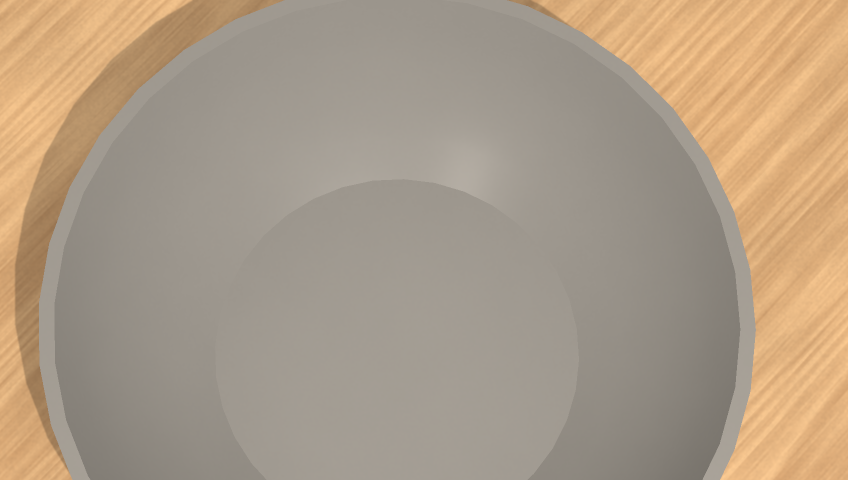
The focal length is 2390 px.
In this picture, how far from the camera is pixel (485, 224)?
Depth: 19.6 inches.

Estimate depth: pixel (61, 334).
The depth is 18.2 inches.

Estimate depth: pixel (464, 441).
Roughly 19.1 inches from the viewpoint.

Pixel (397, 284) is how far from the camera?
19.5 inches.

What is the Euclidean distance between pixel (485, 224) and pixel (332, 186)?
About 1.3 inches apart.

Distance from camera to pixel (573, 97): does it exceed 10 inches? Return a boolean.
true

